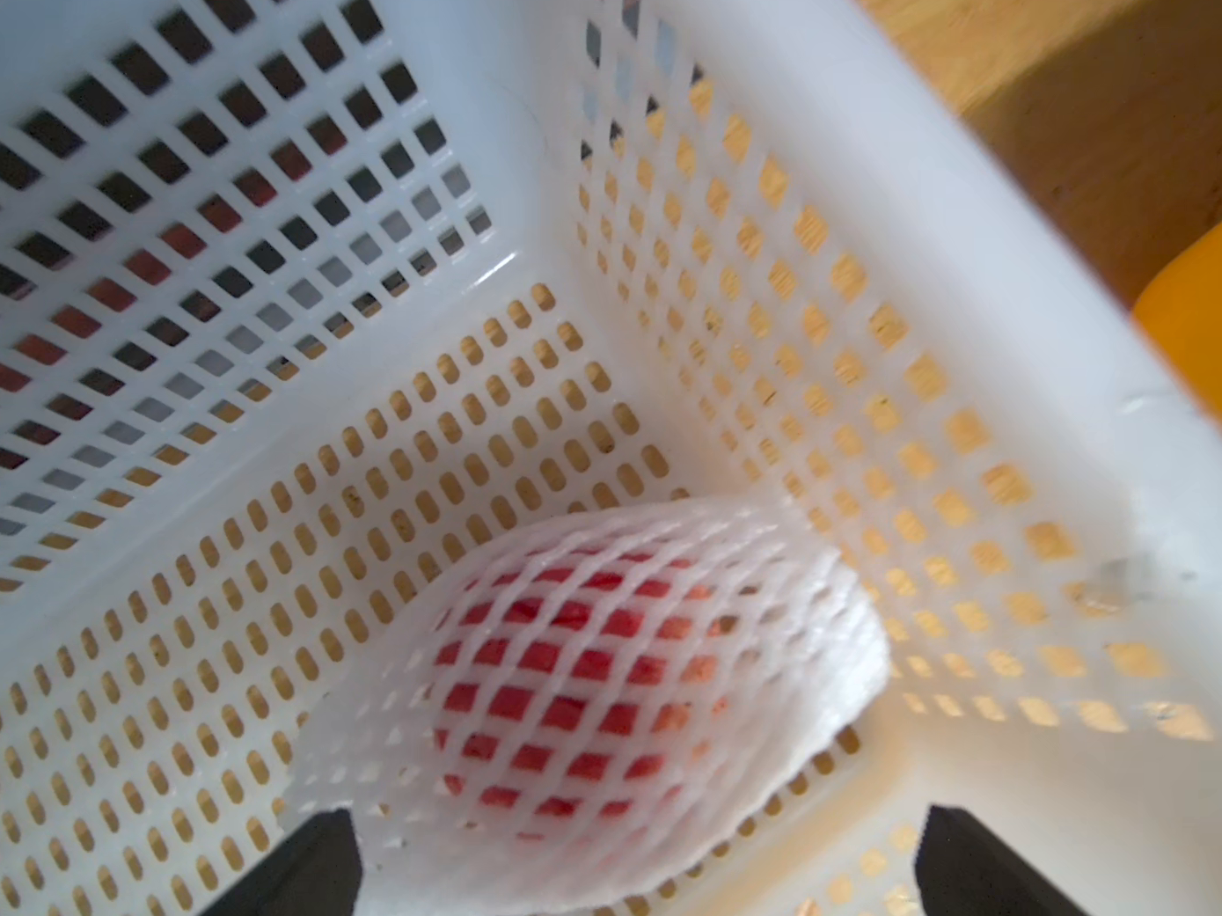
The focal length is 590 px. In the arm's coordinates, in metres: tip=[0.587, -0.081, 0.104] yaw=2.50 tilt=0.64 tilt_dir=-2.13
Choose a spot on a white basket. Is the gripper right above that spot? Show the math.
White basket: pixel (76, 597)
Going straight down, the gripper lands at: (646, 736)
Error right in the picture ≈ -0.179 m
Error up in the picture ≈ 0.040 m
Picture right, in the arm's axes = (cos(yaw), sin(yaw)) = (cos(2.50), sin(2.50)) = (-0.801, 0.598)
Picture up, in the arm's axes = (-sin(yaw), cos(yaw)) = (-0.598, -0.801)
Move = error right × picture right + error up × picture up = -0.179 × (-0.801, 0.598) + 0.040 × (-0.598, -0.801) = (0.119, -0.139) m
Goal = tip + move = (0.587, -0.081) + (0.119, -0.139) = (0.706, -0.220) m
Distance to move = √(0.119² + (-0.139)²) = 0.183 m
Lined up (within 0.02 m)? 0.183 ≥ 0.02, so no
